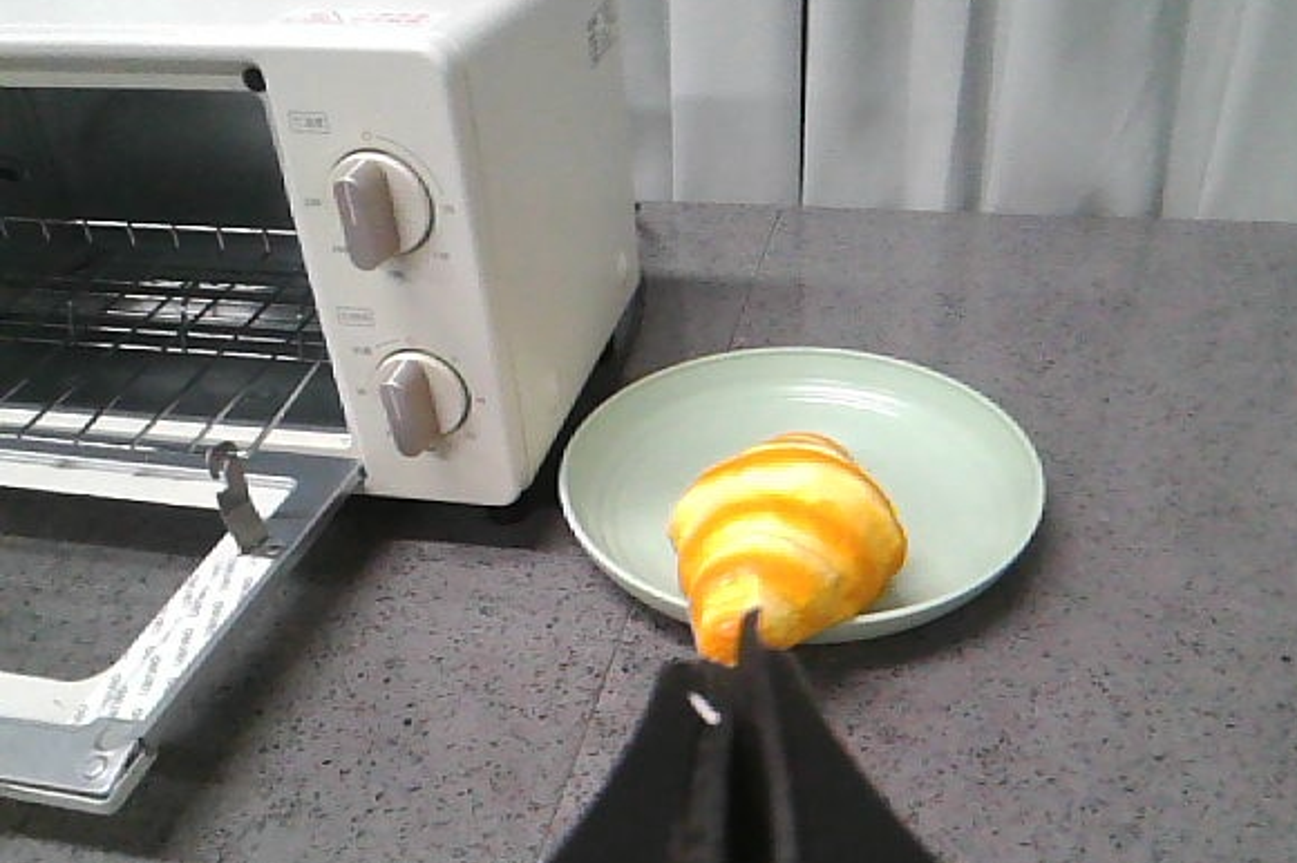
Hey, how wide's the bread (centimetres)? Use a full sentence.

The span of the bread from edge to edge is 7.5 cm.

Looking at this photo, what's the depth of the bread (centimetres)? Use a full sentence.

The distance between the lens and the bread is 35.6 cm.

